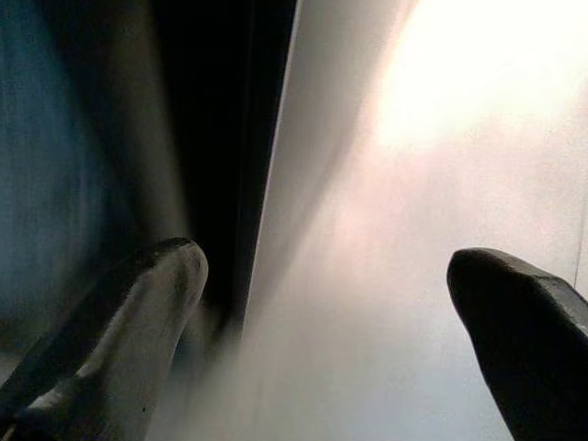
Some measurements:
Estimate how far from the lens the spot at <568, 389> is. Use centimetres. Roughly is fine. approx. 7 cm
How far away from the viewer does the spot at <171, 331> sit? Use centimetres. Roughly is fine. approx. 9 cm
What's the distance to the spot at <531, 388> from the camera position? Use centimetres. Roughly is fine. approx. 7 cm
